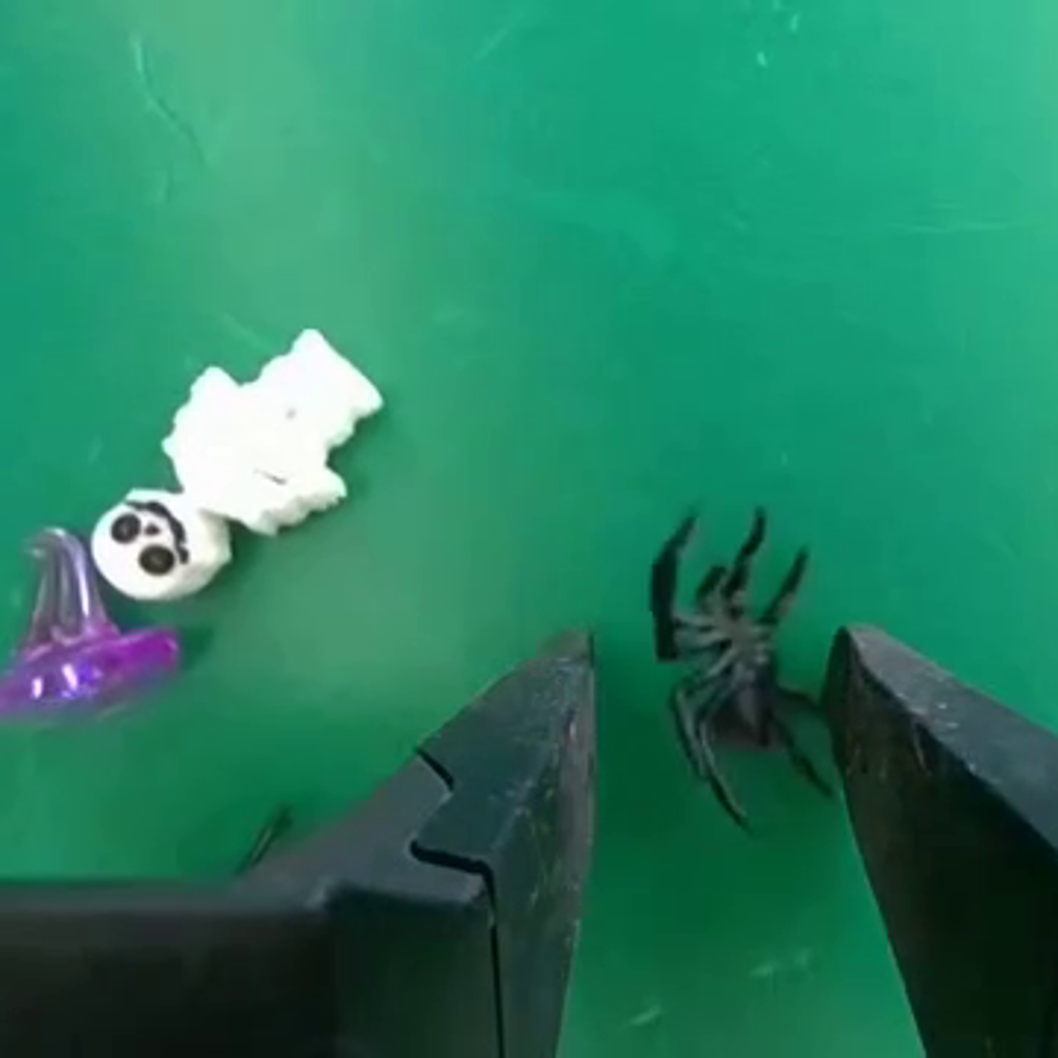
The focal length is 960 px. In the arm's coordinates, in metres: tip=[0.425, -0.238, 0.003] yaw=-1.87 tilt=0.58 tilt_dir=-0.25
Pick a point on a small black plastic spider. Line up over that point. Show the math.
Small black plastic spider: at (733, 662)
Where the gripper would land: (737, 686)
Offset right in the picture ≈ -0.001 m
Offset up in the picture ≈ 0.002 m
Picture right, in the arm's axes = (cos(yaw), sin(yaw)) = (cos(-1.87), sin(-1.87)) = (-0.295, -0.956)
Picture up, in the arm's axes = (-sin(yaw), cos(yaw)) = (0.956, -0.295)
Move = offset right × picture right + offset up × picture up = -0.001 × (-0.295, -0.956) + 0.002 × (0.956, -0.295) = (0.002, 0.000) m
New position = tip + move = (0.425, -0.238) + (0.002, 0.000) = (0.427, -0.238) m
Length of the move = √(0.002² + 0.000²) = 0.002 m
Lined up before the move (within 0.02 m)? 0.002 < 0.02, so yes
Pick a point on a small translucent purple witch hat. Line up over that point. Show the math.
Small translucent purple witch hat: at (74, 645)
Where the gripper would land: (737, 686)
Offset right in the picture ≈ -0.076 m
Offset up in the picture ≈ 0.004 m
Picture right, in the arm's axes = (cos(yaw), sin(yaw)) = (cos(-1.87), sin(-1.87)) = (-0.295, -0.956)
Picture up, in the arm's axes = (-sin(yaw), cos(yaw)) = (0.956, -0.295)
Move = offset right × picture right + offset up × picture up = -0.076 × (-0.295, -0.956) + 0.004 × (0.956, -0.295) = (0.026, 0.071) m
New position = tip + move = (0.425, -0.238) + (0.026, 0.071) = (0.451, -0.167) m
Length of the move = √(0.026² + 0.071²) = 0.076 m
Lined up before the move (within 0.02 m)? 0.076 ≥ 0.02, so no
